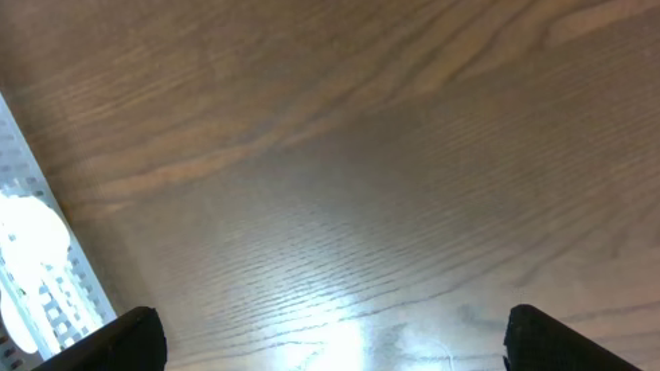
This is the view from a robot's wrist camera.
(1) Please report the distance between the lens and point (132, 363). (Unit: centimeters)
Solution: 8.1 cm.
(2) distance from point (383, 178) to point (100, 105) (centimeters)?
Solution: 25.3 cm.
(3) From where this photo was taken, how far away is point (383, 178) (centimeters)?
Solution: 36.1 cm.
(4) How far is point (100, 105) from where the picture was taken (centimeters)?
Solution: 37.5 cm.
